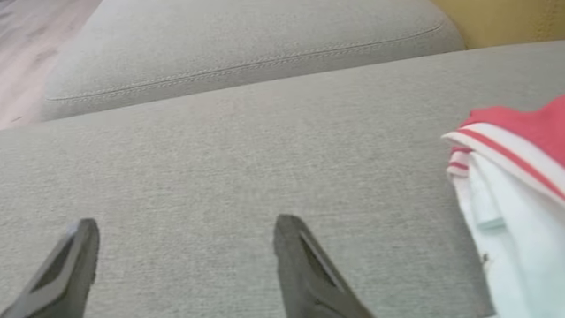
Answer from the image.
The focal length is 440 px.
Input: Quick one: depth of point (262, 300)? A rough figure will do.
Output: 17cm.
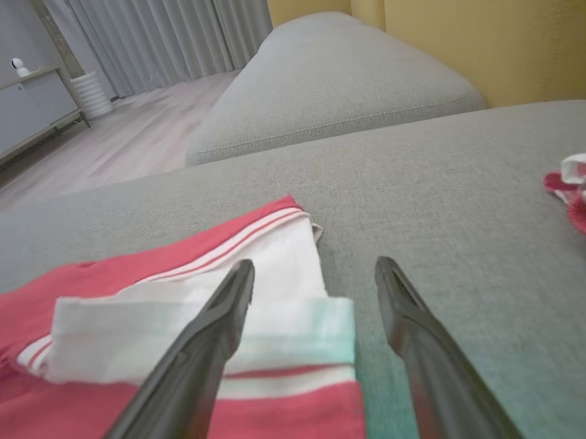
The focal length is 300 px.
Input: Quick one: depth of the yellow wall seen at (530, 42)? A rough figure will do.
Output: 41cm.
